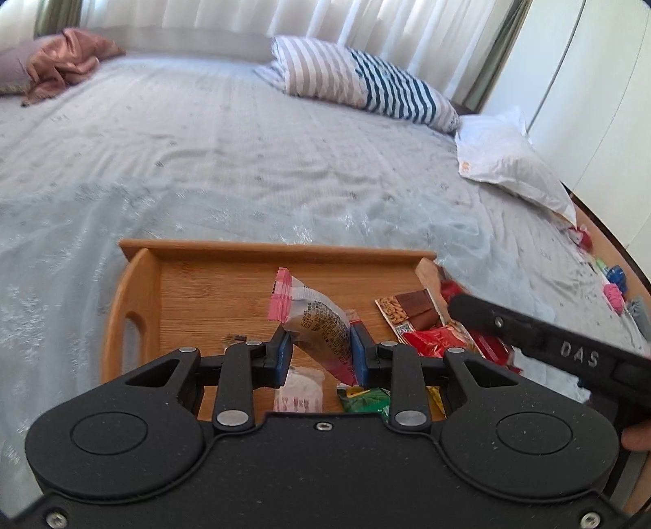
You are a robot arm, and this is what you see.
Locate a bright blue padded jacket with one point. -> I can't find the bright blue padded jacket in this picture.
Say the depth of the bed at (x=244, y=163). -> About 448 mm
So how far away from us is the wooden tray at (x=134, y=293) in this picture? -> About 199 mm
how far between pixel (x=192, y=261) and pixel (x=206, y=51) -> About 1347 mm
